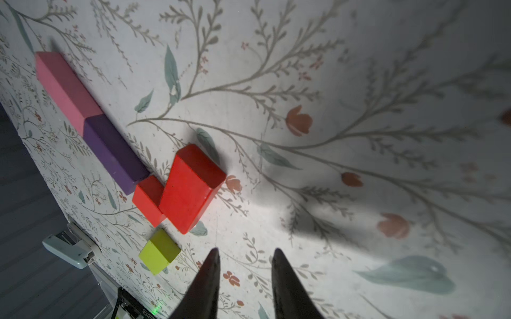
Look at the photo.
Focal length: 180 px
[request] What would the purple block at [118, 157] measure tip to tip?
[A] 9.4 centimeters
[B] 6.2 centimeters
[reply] B
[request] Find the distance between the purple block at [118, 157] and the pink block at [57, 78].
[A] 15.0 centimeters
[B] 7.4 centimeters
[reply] B
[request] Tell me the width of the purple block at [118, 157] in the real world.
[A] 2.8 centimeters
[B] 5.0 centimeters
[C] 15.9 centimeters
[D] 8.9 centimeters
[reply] A
